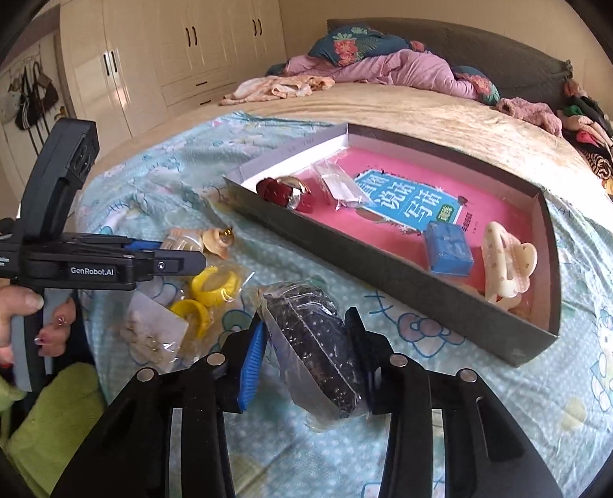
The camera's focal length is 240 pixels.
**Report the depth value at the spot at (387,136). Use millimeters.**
307 millimeters

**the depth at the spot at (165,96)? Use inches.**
60.0 inches

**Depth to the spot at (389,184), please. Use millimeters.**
252 millimeters

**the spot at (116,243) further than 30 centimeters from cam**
No

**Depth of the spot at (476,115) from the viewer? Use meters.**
0.602 meters

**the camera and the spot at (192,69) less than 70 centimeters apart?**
No

